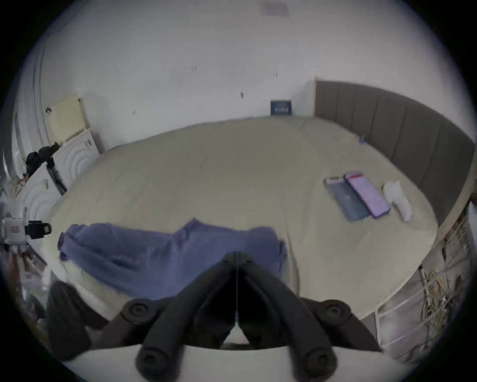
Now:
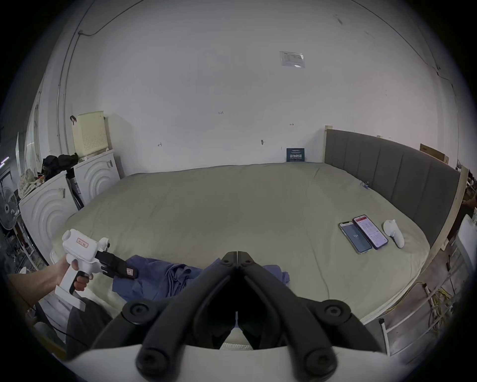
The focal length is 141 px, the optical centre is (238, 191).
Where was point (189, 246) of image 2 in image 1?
[139, 210]
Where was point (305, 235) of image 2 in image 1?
[276, 192]
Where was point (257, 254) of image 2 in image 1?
[207, 216]
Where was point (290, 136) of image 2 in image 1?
[274, 88]
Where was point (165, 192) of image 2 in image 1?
[134, 158]
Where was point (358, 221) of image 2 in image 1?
[351, 178]
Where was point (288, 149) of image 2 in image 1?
[272, 102]
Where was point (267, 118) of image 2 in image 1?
[246, 69]
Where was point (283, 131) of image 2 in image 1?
[265, 83]
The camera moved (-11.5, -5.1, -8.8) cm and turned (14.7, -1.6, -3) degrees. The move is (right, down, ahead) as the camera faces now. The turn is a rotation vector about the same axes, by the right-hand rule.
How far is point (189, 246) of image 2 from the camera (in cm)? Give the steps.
Same point in image 1: (139, 210)
Lens distortion: too large to triangulate
Estimated depth ≈ 39.7 cm
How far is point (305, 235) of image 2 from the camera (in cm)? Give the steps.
Same point in image 1: (276, 192)
Lens distortion: too large to triangulate
Estimated depth ≈ 40.1 cm
